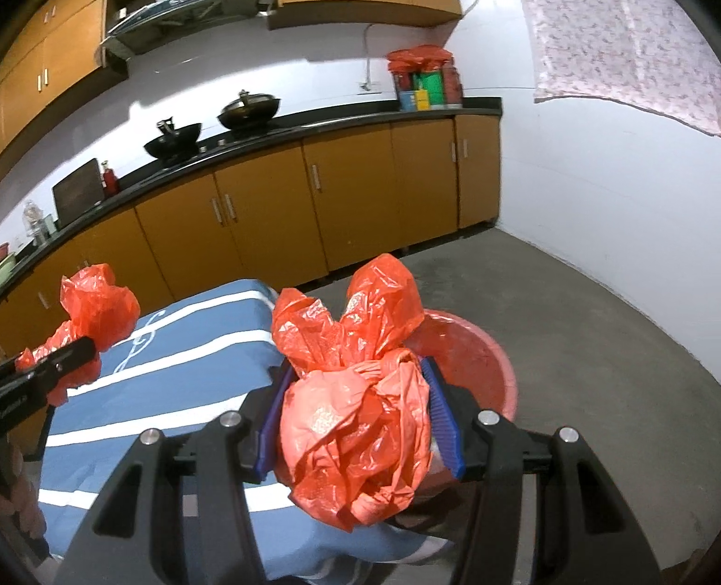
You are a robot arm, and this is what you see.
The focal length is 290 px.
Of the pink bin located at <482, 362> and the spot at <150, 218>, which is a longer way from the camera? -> the spot at <150, 218>
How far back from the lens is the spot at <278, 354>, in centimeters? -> 41.4 cm
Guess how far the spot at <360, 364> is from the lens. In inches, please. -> 4.1 in
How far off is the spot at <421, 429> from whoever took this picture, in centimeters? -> 9.1 cm
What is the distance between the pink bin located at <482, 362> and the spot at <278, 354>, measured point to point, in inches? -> 11.7 in
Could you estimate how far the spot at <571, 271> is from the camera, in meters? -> 1.223 m
